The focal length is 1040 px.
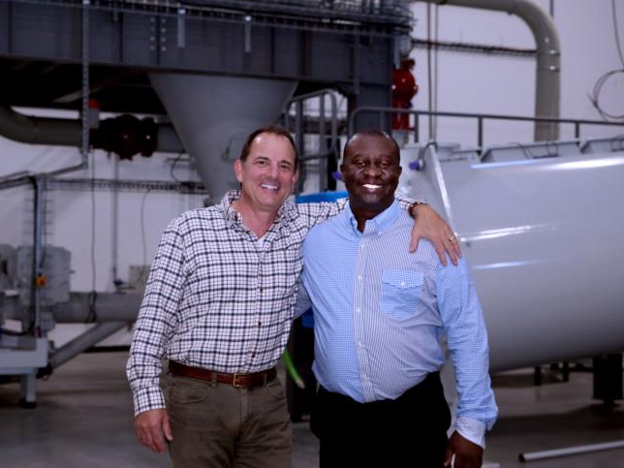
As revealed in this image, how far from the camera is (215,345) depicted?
285 centimetres

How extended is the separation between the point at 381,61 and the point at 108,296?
3.56 meters

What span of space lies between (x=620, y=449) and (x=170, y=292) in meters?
5.05

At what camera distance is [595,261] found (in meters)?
6.80

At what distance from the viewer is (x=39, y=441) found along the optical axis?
7352 mm

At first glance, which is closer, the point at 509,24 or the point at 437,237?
the point at 437,237

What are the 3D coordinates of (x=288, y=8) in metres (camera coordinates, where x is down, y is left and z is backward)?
(-1.80, 0.19, -8.30)

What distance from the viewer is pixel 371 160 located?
2.88m

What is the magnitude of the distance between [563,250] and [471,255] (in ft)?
2.05

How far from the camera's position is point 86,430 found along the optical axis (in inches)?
308

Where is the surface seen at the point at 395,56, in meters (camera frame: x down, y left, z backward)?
(-1.53, -0.72, -9.03)

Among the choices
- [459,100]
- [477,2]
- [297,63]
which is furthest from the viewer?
[459,100]

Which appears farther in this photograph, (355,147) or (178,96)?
(178,96)

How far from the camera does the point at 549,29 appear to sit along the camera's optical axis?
12.7 meters

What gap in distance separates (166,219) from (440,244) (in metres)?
11.8

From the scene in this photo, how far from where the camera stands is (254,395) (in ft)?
9.49

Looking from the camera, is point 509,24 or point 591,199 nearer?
point 591,199

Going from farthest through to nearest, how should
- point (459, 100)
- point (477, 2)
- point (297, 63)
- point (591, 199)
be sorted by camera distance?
point (459, 100) > point (477, 2) > point (297, 63) > point (591, 199)

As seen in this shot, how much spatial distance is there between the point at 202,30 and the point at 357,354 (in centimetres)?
604

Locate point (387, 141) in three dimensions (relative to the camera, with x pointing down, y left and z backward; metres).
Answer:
(-0.25, -0.21, -2.89)

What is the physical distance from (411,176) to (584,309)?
143 cm

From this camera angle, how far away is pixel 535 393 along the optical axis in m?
9.97

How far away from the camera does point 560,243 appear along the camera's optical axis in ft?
22.1
